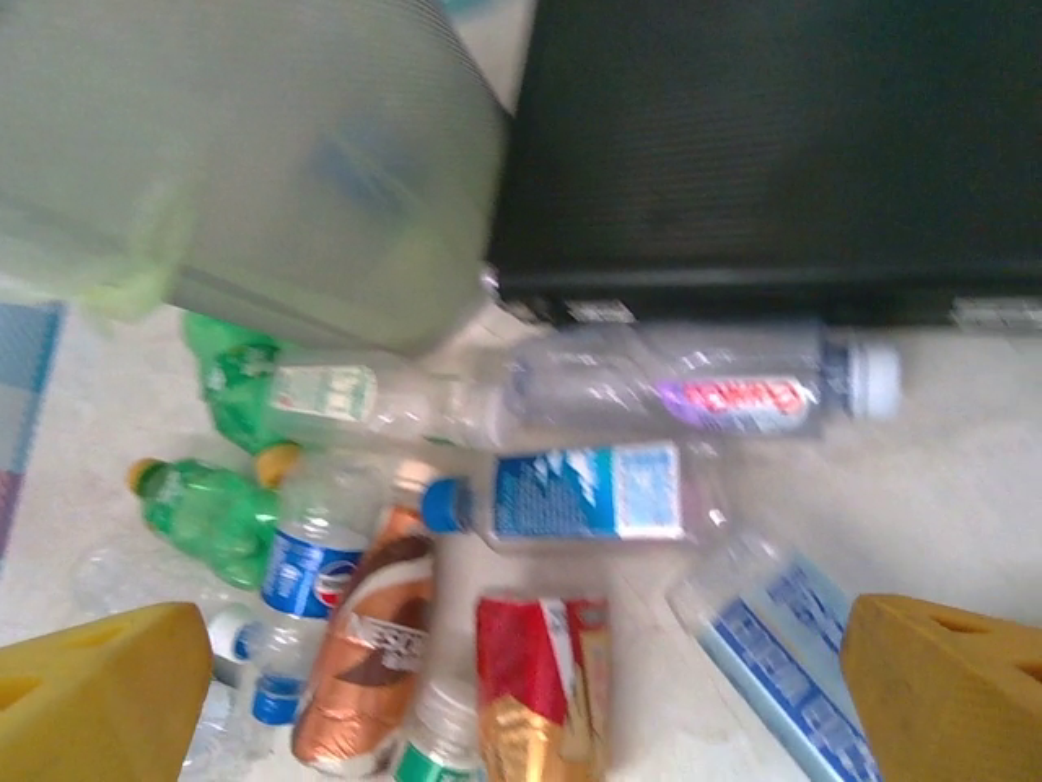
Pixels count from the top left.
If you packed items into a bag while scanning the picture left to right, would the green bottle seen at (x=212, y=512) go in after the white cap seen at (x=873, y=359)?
no
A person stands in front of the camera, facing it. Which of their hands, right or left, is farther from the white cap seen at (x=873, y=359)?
right
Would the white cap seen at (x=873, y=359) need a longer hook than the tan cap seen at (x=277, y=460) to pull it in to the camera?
no
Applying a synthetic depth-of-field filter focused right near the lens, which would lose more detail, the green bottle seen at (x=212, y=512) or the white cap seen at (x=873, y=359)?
the green bottle
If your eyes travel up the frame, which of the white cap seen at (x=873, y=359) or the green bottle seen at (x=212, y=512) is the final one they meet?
the white cap
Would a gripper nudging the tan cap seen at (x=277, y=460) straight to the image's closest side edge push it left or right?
left
